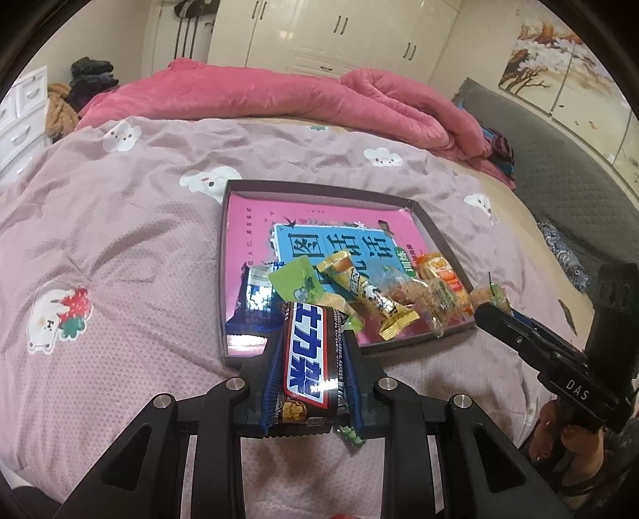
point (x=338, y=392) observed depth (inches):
3.6
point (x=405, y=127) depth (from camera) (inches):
27.2
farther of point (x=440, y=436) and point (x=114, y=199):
point (x=114, y=199)
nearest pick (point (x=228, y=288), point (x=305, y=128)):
point (x=228, y=288)
